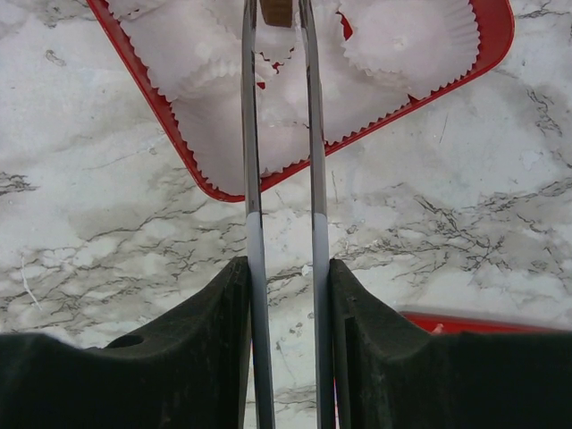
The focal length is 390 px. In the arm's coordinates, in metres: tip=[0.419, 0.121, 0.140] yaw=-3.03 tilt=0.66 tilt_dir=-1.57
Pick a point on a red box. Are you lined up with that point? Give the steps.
Red box: pixel (501, 24)
Where the gripper would land, going straight down: (283, 207)
Error right in the picture ~ 0.114 m
Error up in the picture ~ 0.104 m
Picture right, in the arm's axes = (cos(yaw), sin(yaw)) = (cos(-3.03), sin(-3.03)) = (-0.994, -0.111)
Picture up, in the arm's axes = (-sin(yaw), cos(yaw)) = (0.111, -0.994)
Move = error right * picture right + error up * picture up = 0.114 * (-0.994, -0.111) + 0.104 * (0.111, -0.994) = (-0.102, -0.116) m
New position = tip + move = (0.419, 0.121) + (-0.102, -0.116) = (0.317, 0.005) m
Length of the move = sqrt((-0.102)**2 + (-0.116)**2) = 0.154 m
Lined up (within 0.02 m)? 0.154 >= 0.02, so no
